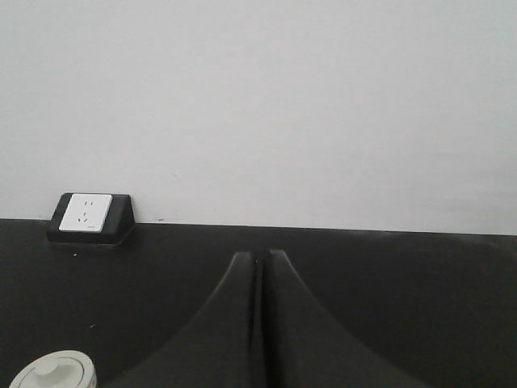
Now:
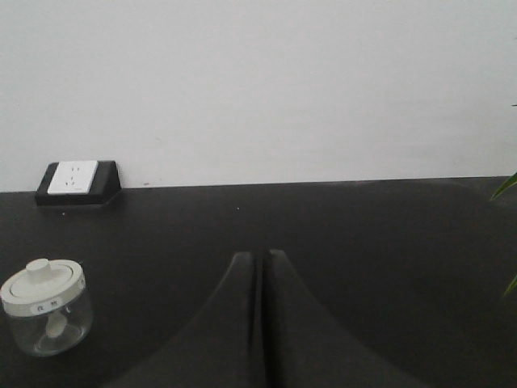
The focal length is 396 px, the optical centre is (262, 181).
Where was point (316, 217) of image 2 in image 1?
[339, 279]
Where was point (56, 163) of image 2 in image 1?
[69, 195]
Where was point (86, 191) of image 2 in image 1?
[99, 229]
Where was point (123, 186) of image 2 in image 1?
[137, 221]
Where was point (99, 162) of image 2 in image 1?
[113, 197]
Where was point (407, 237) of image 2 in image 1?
[438, 316]
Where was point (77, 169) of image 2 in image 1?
[91, 203]
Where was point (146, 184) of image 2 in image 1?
[161, 220]
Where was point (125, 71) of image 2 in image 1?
[145, 107]
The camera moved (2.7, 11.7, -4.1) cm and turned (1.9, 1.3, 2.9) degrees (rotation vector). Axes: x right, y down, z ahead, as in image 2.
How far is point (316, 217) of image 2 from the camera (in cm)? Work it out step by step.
Match in image 1: (339, 279)
Lens distortion: small
With the camera's turn undone = (339, 279) rotated by (-1.9, -1.3, -2.9) degrees = (336, 289)
Disparity in y = 289 - 217 = 72 px
Pixels from centre = 289 - 181 = 108 px
Depth = (focal length * move down - pixels from centre * move ahead) / disparity = (396 * 11.7 - 108 * (-4.1)) / 72 = (4633.2 - (-442.8)) / 72 = 5076 / 72 = 70.5 cm
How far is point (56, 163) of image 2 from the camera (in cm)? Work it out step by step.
Match in image 1: (69, 195)
Lens distortion: small
With the camera's turn undone = (69, 195) rotated by (-1.9, -1.3, -2.9) degrees = (59, 219)
Disparity in y = 219 - 163 = 56 px
Pixels from centre = 219 - 181 = 38 px
Depth = (focal length * move down - pixels from centre * move ahead) / disparity = (396 * 11.7 - 38 * (-4.1)) / 56 = (4633.2 - (-155.8)) / 56 = 4789 / 56 = 85.5 cm
